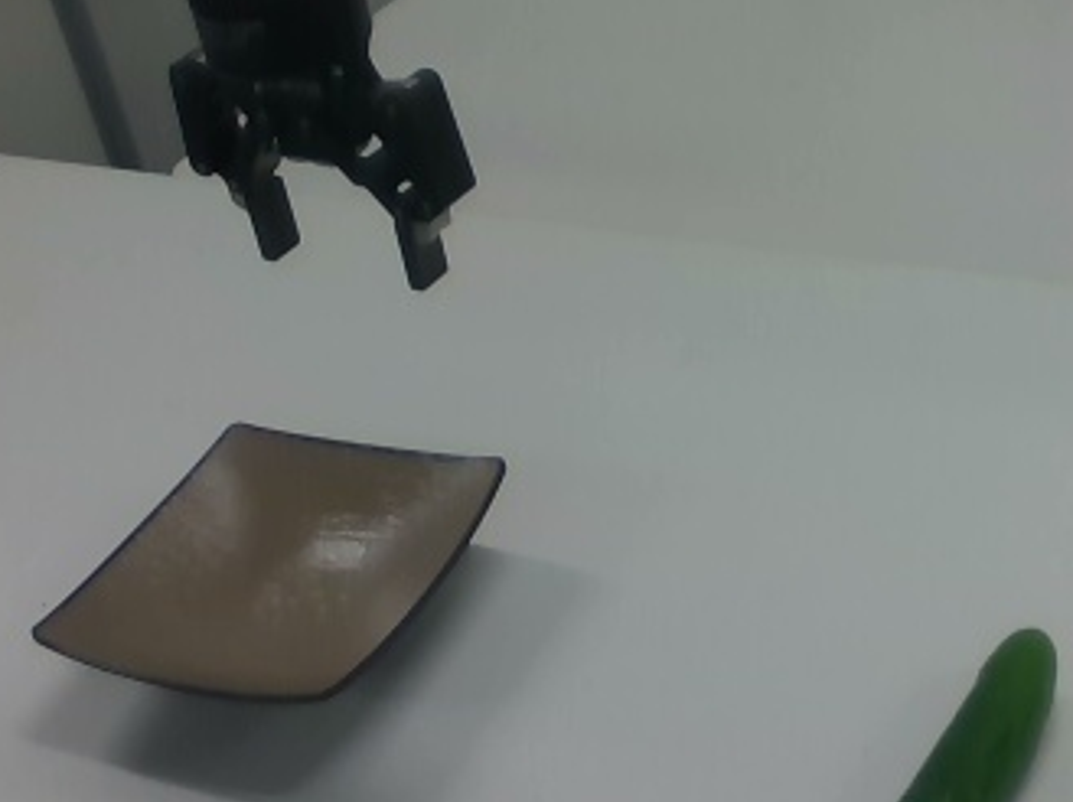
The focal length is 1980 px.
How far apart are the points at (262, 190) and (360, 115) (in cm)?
9.9
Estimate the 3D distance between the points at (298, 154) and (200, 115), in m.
0.057
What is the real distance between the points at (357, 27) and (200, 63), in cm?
9.8
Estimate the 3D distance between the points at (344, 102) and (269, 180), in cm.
9.8
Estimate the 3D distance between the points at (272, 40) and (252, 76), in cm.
2.0
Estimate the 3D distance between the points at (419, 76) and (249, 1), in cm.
7.8
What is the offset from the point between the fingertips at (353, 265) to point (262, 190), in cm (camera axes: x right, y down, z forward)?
-4.4, -3.6, 0.3
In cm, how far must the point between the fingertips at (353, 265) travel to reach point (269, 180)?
5.8
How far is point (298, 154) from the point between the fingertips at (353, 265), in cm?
6.6
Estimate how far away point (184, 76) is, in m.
0.906
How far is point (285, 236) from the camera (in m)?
0.955
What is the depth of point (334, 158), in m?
0.873
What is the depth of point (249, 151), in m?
0.903
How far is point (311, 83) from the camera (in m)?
0.864
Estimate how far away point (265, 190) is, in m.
0.939
